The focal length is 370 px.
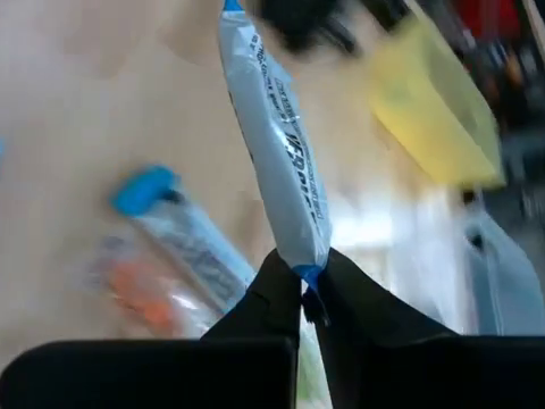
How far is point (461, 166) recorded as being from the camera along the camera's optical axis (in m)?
0.419

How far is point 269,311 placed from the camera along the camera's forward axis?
67 mm

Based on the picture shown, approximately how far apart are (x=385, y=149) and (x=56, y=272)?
1.064ft

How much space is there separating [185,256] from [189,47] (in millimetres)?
136

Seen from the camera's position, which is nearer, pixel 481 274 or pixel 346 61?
pixel 346 61

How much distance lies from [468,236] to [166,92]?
421 mm

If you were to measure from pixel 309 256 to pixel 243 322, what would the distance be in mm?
30

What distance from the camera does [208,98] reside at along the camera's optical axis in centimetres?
23.5

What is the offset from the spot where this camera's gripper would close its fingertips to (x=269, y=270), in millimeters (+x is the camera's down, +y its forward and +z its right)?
(-3, -22, -14)

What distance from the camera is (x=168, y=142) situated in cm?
20.5

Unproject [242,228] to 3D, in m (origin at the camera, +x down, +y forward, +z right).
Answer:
(0.015, 0.223, -0.018)

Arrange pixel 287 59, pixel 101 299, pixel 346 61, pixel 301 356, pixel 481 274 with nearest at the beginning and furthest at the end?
pixel 101 299, pixel 301 356, pixel 287 59, pixel 346 61, pixel 481 274

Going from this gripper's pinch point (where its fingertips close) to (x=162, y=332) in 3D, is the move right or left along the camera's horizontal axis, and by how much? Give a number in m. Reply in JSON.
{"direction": "left", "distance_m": 0.063}

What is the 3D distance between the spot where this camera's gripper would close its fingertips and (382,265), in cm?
22.7

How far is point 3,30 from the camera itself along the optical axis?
6.42 inches

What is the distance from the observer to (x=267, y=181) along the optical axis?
3.50 inches

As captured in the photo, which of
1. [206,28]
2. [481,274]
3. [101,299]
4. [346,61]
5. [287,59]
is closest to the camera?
[101,299]

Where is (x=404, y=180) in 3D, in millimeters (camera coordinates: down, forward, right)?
(-26, 398, 143)

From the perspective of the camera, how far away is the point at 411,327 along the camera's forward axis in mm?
62

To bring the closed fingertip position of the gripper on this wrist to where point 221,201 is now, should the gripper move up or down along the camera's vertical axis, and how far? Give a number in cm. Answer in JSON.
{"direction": "up", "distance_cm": 2.0}

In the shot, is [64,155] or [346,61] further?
[346,61]

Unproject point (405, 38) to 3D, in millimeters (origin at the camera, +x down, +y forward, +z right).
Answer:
(-176, 386, 141)

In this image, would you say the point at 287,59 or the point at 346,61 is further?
the point at 346,61

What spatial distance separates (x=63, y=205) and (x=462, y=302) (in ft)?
1.348

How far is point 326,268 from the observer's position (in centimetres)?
8.8

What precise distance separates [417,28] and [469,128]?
178 millimetres

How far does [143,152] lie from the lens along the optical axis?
193mm
